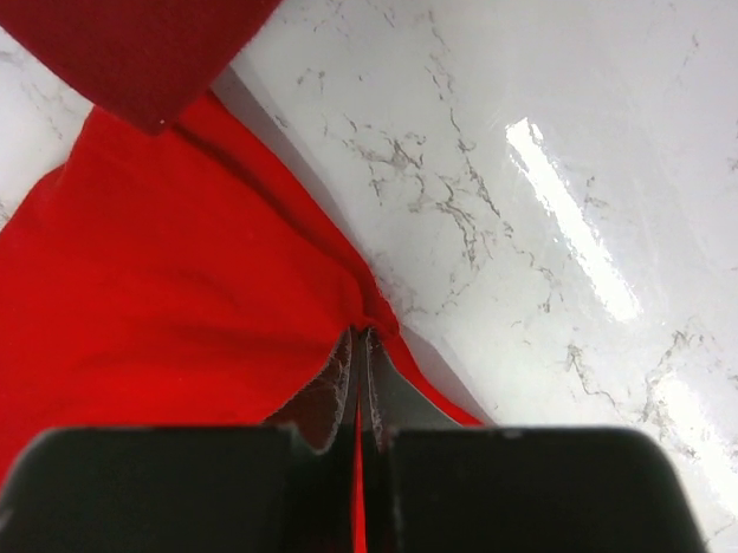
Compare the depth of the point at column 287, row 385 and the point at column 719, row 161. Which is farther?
The point at column 287, row 385.

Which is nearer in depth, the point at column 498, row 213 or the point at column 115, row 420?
The point at column 498, row 213.

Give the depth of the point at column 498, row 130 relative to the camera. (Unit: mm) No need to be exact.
127mm.

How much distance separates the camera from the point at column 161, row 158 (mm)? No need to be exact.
141mm.

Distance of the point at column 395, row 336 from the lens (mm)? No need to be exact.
158mm.

